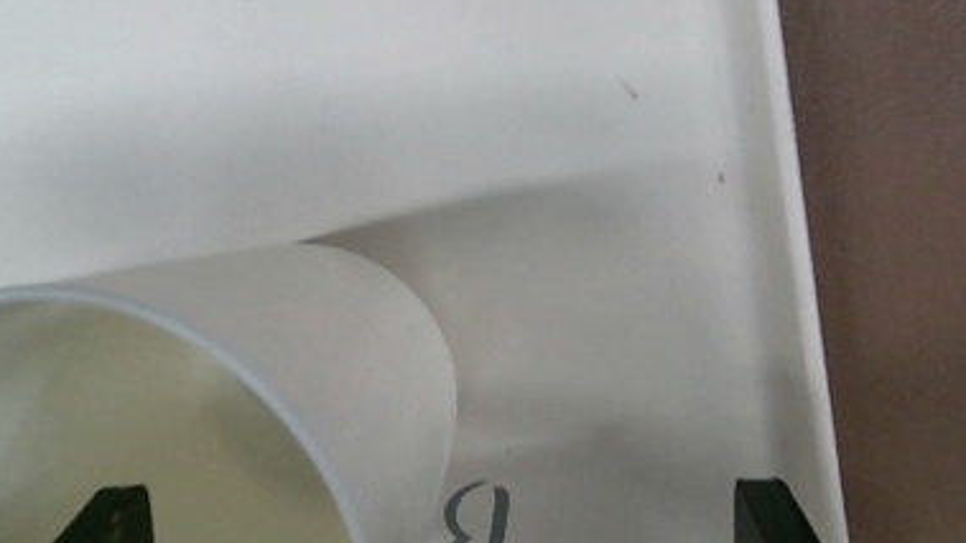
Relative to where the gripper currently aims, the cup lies 0.017 m to the left and 0.036 m up.
